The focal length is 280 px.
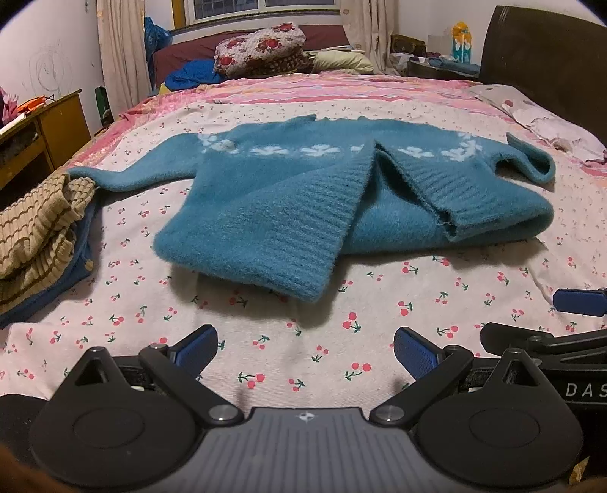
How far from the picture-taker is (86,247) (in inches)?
10.19

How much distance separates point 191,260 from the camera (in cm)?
20.8

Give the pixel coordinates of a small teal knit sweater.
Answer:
(304, 197)

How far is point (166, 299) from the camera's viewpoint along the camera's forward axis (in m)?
0.229

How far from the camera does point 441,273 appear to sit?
0.254 m

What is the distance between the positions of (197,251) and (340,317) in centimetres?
12.6

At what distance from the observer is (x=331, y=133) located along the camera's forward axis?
0.439m

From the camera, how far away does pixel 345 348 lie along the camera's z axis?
20.6 cm

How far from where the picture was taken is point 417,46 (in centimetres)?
152.6

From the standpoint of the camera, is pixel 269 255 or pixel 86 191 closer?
pixel 269 255

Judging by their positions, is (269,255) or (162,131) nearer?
(269,255)

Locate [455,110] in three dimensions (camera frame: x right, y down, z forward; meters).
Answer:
(0.442, -0.449, 0.659)

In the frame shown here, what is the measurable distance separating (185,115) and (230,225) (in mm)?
517

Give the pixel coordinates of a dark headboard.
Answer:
(550,61)

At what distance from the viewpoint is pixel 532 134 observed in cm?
60.7

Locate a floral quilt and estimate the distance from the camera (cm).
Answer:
[262, 47], 130.6 cm

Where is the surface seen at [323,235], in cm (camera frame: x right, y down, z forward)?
(1.5, -2.2, 23.8)

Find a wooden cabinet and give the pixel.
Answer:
(42, 129)

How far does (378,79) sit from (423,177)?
0.911m

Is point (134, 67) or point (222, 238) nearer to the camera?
point (222, 238)

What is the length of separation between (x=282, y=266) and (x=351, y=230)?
76 millimetres

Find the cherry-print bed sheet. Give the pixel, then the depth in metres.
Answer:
[323,334], 0.215 metres
